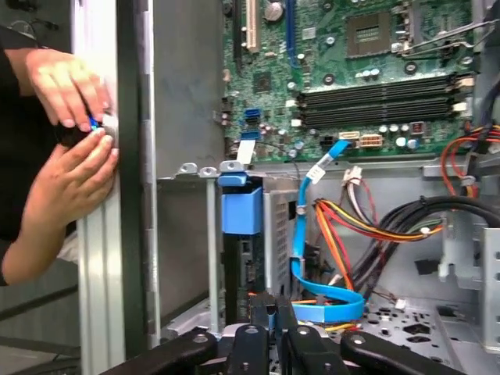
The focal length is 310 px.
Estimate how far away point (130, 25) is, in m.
0.215
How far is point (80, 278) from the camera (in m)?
0.483
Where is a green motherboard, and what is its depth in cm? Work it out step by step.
Position in the image: (372, 73)
Opposite edges: (224, 81), (473, 81)
Span in pixels = 473 − 224 = 249 px
Actual span ≈ 24.5 cm
Distance = focal length × actual span ÷ span in pixels = 310 × 24.5 ÷ 249 = 30.5 cm
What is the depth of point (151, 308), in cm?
22.1
